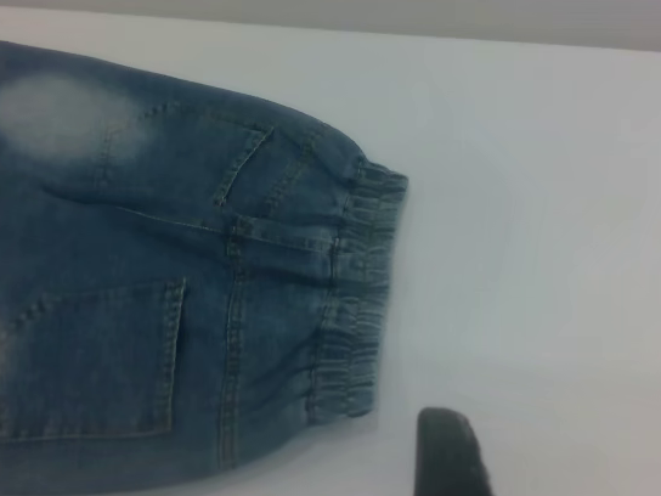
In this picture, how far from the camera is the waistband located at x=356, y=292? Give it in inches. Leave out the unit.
20.3

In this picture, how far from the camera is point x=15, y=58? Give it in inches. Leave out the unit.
27.1

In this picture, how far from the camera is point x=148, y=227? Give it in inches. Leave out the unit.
21.8

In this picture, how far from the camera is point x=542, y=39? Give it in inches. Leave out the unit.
30.6

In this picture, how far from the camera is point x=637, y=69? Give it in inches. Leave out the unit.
26.5

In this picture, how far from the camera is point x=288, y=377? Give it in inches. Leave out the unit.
18.5

